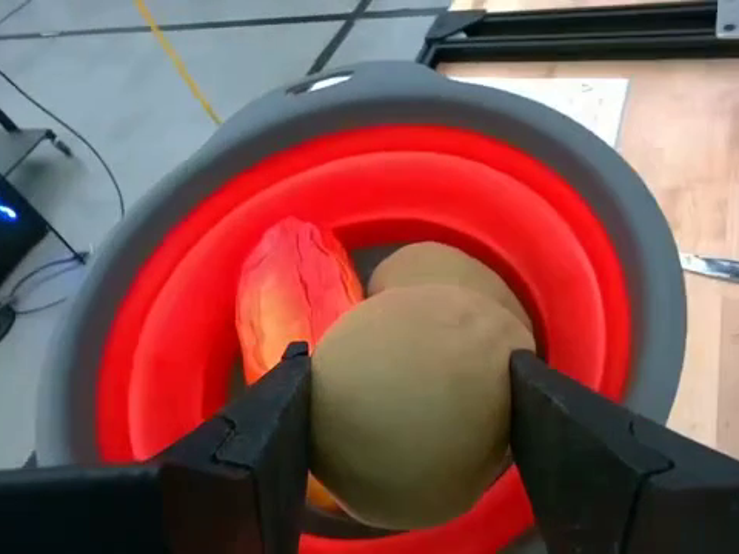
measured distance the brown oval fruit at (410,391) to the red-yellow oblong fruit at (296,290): 0.10 metres
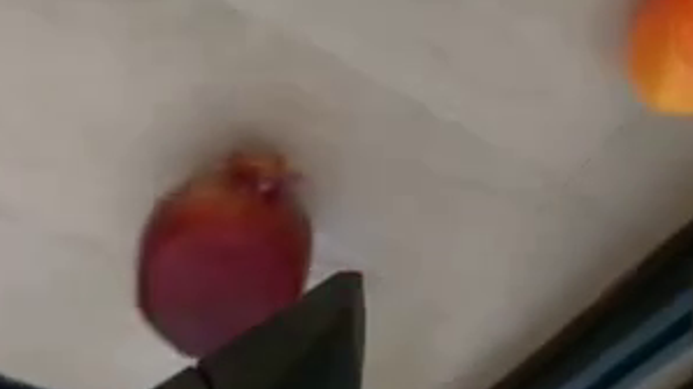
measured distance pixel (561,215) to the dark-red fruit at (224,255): 0.09 metres
